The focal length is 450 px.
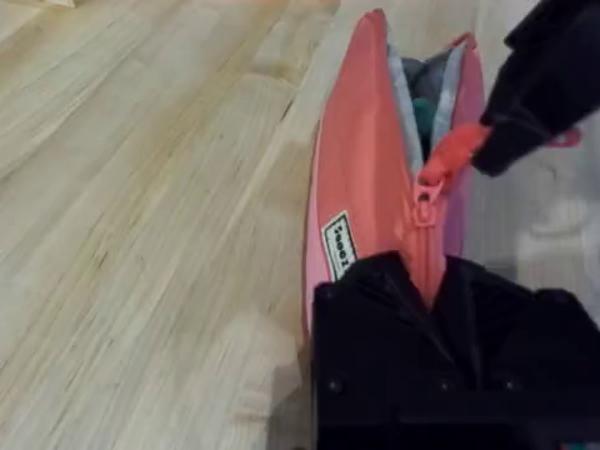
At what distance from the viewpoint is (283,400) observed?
225 mm

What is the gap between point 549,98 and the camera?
0.467 ft

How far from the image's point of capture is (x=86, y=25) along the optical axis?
1.261 feet

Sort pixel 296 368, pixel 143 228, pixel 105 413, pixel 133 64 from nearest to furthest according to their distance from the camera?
pixel 105 413 → pixel 296 368 → pixel 143 228 → pixel 133 64

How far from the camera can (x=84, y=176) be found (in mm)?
291

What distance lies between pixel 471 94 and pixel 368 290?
13.5 cm

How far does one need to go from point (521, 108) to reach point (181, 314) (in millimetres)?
188

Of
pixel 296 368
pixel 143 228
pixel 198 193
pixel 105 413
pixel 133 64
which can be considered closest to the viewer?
pixel 105 413

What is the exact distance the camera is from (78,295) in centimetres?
24.4

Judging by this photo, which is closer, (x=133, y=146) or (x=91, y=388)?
(x=91, y=388)

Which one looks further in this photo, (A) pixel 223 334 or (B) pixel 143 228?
(B) pixel 143 228

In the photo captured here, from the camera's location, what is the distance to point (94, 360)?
0.225 metres

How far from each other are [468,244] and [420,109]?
0.108 meters

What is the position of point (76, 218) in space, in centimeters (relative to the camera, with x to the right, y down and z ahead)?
(-13.3, -0.4, 27.3)

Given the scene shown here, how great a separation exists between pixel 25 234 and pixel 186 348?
118 mm

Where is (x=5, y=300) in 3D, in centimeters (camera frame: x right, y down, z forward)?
(-15.3, 3.9, 23.7)

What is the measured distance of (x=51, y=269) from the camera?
251 mm

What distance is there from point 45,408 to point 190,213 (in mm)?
128

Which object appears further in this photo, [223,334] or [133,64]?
[133,64]

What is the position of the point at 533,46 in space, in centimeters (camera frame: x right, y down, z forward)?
(8.0, -6.1, 15.5)

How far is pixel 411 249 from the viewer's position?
0.186 metres

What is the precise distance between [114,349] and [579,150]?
37.0cm

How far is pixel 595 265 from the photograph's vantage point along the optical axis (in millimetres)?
300
